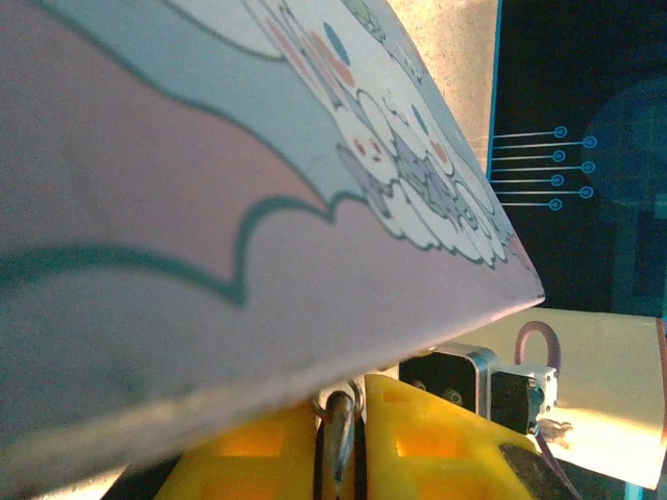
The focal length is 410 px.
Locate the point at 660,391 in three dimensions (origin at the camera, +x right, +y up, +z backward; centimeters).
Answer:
(27.8, -12.1, -34.2)

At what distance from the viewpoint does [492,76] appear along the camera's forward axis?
0.605m

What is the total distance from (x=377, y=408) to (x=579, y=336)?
413 millimetres

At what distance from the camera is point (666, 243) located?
0.540 metres

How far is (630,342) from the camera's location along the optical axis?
383 millimetres

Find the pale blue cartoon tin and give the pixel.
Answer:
(208,156)

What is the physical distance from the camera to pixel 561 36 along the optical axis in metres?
0.621

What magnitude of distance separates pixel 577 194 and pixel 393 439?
650 mm

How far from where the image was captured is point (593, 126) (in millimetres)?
592

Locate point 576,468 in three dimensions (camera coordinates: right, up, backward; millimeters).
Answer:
(344, -309, -567)

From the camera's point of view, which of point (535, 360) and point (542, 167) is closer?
point (535, 360)

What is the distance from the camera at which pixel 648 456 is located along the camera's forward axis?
351 mm

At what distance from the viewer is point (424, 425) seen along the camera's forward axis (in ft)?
0.229

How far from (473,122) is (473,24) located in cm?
11.8

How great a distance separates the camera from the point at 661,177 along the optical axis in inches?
21.51

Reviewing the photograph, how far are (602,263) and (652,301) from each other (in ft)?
0.251

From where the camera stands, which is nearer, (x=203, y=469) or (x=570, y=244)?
(x=203, y=469)

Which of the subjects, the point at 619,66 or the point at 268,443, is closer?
the point at 268,443
